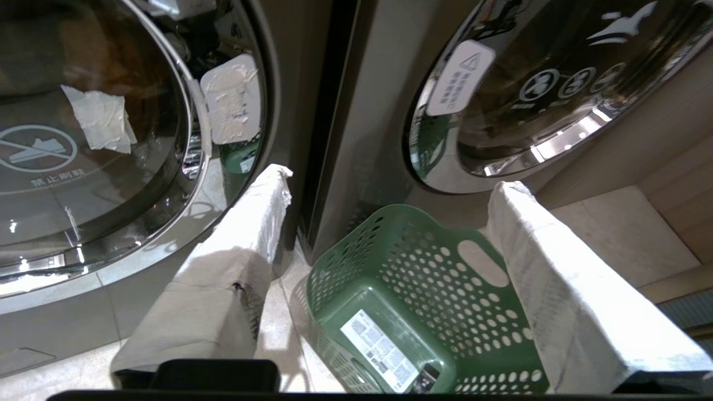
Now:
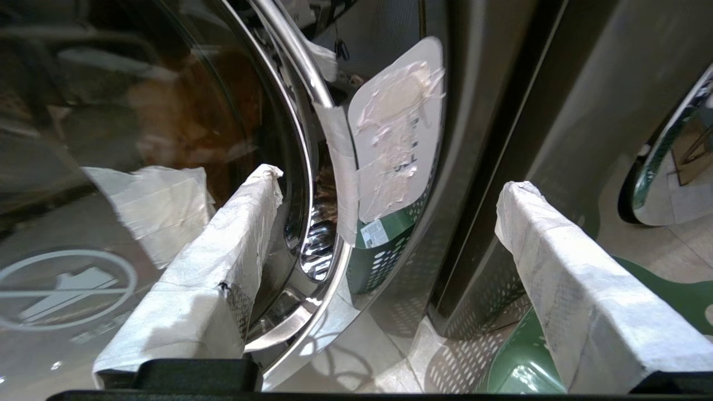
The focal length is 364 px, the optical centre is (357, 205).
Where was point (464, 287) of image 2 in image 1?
[318, 222]
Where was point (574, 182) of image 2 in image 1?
[374, 155]
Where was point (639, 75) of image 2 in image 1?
[389, 99]
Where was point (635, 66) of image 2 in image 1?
[384, 94]
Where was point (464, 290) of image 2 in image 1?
[318, 224]
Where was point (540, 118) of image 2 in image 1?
[342, 112]
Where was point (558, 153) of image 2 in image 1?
[357, 135]
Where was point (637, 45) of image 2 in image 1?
[381, 84]
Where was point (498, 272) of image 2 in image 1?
[339, 213]
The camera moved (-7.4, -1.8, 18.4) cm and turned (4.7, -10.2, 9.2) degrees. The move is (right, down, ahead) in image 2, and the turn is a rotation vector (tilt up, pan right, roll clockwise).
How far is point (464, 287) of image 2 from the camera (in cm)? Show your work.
In image 1: (318, 222)
Lens distortion: small
Corrected for the turn = (318, 222) rotated by (-4.7, 10.2, -9.2) degrees = (388, 253)
Shift in x = 388 - 464 = -76 px
Pixels from centre = 388 - 357 = 31 px
Depth = (focal length × move right - pixels from centre × move ahead) / shift = (364 × (-7.4) - 31 × 18.4) / (-76) = (-2693.6 - 570.4) / (-76) = -3264 / (-76) = 42.9 cm
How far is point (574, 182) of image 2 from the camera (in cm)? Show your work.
In image 1: (374, 155)
Lens distortion: small
Corrected for the turn = (374, 155) rotated by (-4.7, 10.2, -9.2) degrees = (433, 177)
Shift in x = 433 - 574 = -141 px
Pixels from centre = 433 - 357 = 76 px
Depth = (focal length × move right - pixels from centre × move ahead) / shift = (364 × (-7.4) - 76 × 18.4) / (-141) = (-2693.6 - 1398.4) / (-141) = -4092 / (-141) = 29.0 cm
